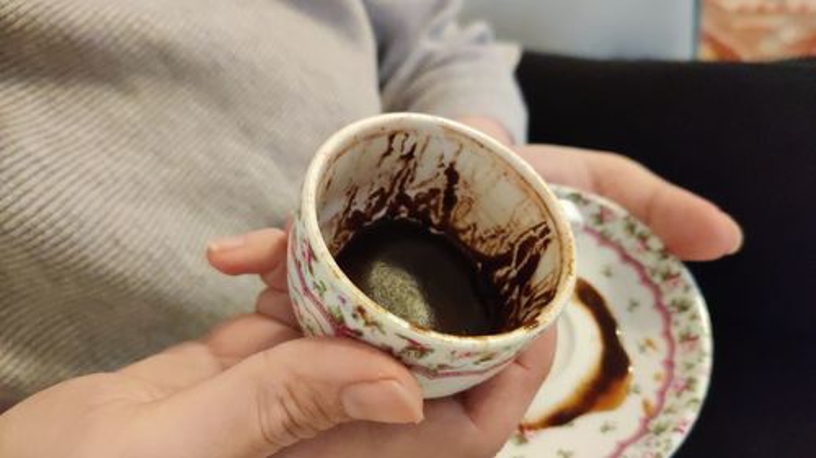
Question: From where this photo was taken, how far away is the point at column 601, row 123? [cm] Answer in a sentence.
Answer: Looking through the camera, the point at column 601, row 123 is about 38.8cm away.

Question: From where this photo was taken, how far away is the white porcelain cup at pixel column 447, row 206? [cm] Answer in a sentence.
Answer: Looking through the camera, the white porcelain cup at pixel column 447, row 206 is about 28.7cm away.

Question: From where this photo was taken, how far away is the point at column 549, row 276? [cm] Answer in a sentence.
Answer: Looking through the camera, the point at column 549, row 276 is about 26.2cm away.

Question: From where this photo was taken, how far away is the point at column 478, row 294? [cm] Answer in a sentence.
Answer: Looking through the camera, the point at column 478, row 294 is about 28.4cm away.

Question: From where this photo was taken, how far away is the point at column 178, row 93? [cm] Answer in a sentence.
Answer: Looking through the camera, the point at column 178, row 93 is about 31.6cm away.

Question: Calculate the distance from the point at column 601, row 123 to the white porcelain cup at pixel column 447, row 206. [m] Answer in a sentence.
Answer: The segment joining the point at column 601, row 123 and the white porcelain cup at pixel column 447, row 206 has a length of 0.117m.

